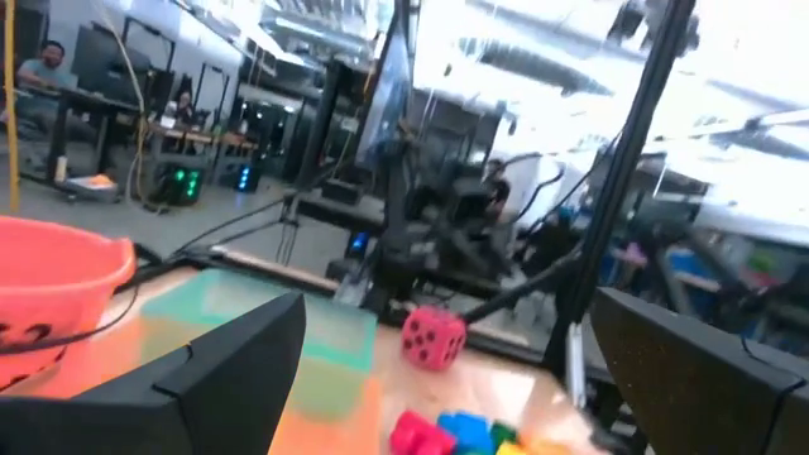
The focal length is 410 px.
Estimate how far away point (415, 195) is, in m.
0.716
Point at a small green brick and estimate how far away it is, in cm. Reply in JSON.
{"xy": [503, 434], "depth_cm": 47.6}
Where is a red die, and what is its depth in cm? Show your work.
Location: (434, 330)
Edges: (402, 328), (461, 348)
Apparent span = √((461 − 402)² + (348 − 328)²) = 62 px
True span ≈ 10.0 cm
Depth = focal length × true span / apparent span = 410 × 10.0 / 62 = 66.1 cm
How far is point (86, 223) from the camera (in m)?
3.178
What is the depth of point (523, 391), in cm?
67.3
